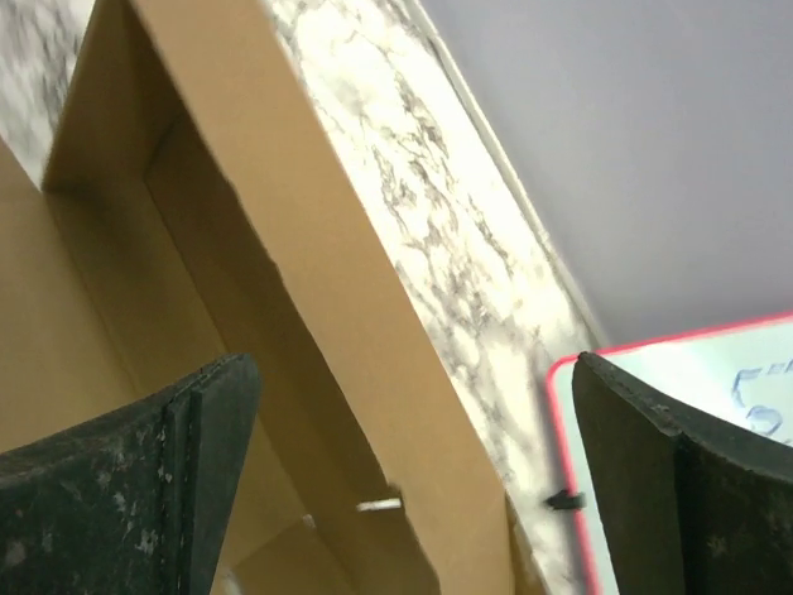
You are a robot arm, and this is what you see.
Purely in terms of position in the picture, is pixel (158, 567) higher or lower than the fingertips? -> In the picture, pixel (158, 567) appears lower than the fingertips.
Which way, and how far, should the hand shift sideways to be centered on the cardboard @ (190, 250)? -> About 0.15 m to the left.
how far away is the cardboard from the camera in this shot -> Around 0.36 m.
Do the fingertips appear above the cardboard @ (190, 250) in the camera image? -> No.
